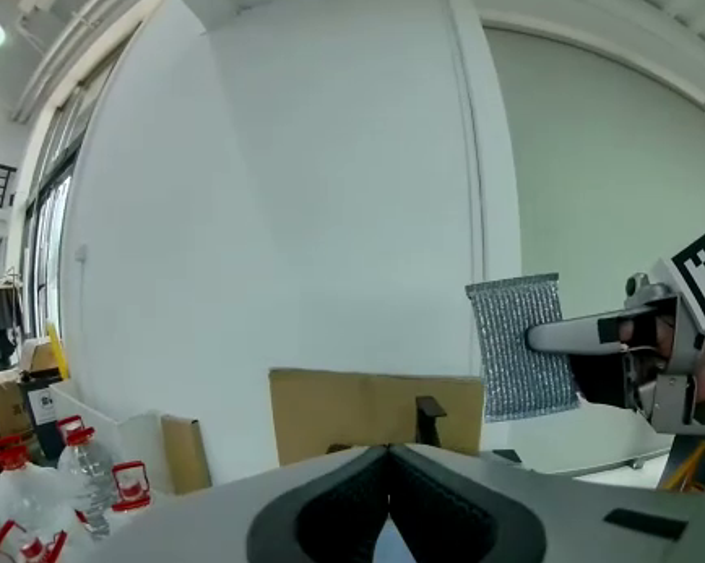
- What's the z-distance of point 572,185 from the camera? Reply in plain English.
- 30.2 inches.
- Give me the direct distance from point 535,335 to point 572,185. Reply in plain English.
- The distance is about 40.6 inches.
- Is the gap between the camera and point 275,362 smaller than 40 inches?
- Yes.
- distance from camera to point 535,335? Reply in plain English.
- Its depth is about 7.2 inches.
- Report the point-to-point distance between point 359,260 and point 215,309. Reply in plain English.
- About 19.2 inches apart.
- Between point 275,362 and point 465,322, how far is it? Reply in plain English.
- About 21.4 inches, straight-line.
- Does point 359,260 fall at a range of less than 10 inches from the camera?
- No.
